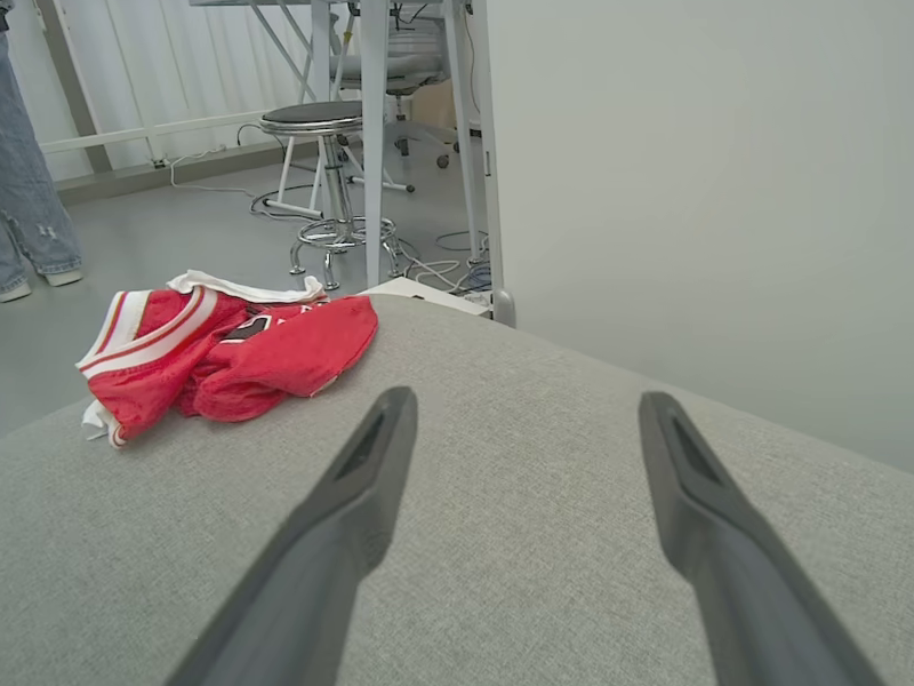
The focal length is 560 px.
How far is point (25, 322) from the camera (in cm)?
152.8
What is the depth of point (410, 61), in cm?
248.6
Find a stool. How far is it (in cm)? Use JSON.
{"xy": [322, 119], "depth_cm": 140.8}
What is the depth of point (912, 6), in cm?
41.6
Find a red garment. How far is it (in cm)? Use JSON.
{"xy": [201, 351], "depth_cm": 43.1}
